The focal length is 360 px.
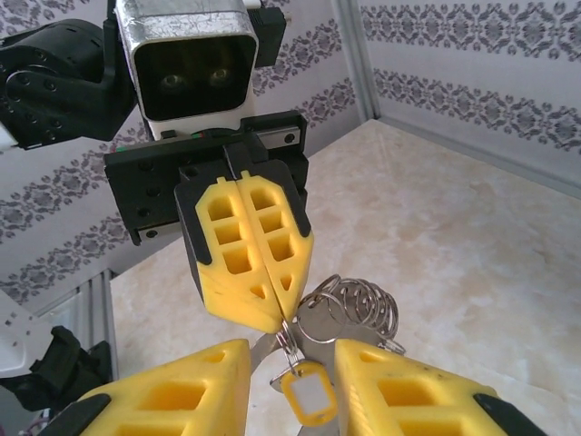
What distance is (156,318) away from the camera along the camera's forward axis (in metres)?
0.625

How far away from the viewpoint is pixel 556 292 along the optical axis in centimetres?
42.0

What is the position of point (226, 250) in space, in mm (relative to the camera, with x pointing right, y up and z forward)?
(-25, -11, 141)

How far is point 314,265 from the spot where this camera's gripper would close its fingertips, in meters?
0.496

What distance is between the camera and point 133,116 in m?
0.678

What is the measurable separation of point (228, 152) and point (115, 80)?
9.7cm

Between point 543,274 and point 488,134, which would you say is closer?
point 543,274

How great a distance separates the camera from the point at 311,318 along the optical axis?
14.9 cm

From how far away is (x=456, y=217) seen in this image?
1.824ft

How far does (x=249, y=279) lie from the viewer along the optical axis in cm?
13.9

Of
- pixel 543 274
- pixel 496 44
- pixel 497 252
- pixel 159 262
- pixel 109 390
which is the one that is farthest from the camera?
pixel 159 262

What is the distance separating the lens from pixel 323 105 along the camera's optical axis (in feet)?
2.807

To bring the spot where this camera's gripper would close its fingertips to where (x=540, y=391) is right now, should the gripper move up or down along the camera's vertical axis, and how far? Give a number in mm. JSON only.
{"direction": "down", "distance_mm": 135}

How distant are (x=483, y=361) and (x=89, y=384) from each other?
52.3cm

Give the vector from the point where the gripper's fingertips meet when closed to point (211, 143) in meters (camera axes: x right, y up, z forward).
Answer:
(-0.037, 0.072, 0.071)

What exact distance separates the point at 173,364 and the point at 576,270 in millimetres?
515

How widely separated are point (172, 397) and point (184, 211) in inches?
3.34

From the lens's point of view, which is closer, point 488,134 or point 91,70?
point 91,70

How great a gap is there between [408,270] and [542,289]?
0.160 metres

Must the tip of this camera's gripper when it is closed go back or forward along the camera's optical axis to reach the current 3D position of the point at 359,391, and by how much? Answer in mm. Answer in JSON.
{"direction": "back", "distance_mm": 28}

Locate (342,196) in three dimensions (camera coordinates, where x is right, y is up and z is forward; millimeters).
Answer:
(100, 48, 691)

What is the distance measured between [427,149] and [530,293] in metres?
0.363

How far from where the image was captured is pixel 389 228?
58.8cm

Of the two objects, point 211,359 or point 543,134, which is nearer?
point 211,359

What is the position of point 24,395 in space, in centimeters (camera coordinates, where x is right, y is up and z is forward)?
(-33.4, -21.8, 44.3)

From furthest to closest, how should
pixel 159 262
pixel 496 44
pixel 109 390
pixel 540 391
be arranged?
pixel 159 262, pixel 496 44, pixel 540 391, pixel 109 390

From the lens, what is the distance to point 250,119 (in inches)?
7.08
